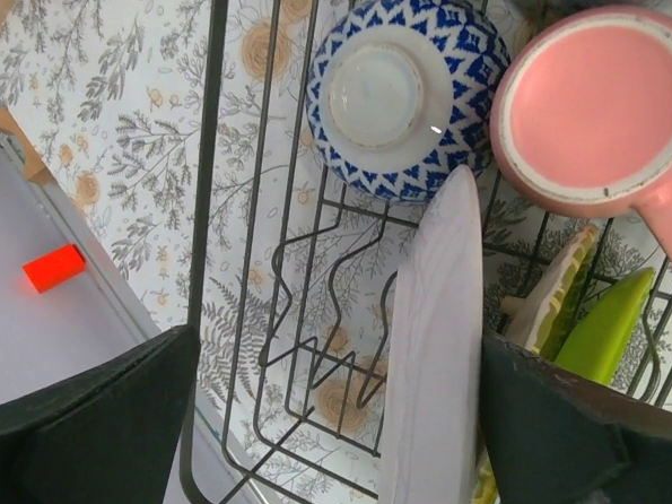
### If a hook dragged the pink mug at pixel column 607, row 93 horizontally until it reached the nearer side edge of the picture, would it move right or left?
right

### To push the pink mug at pixel column 607, row 93 away from the gripper, which side of it should your hand go on, left or right, as seen from the camera?
left

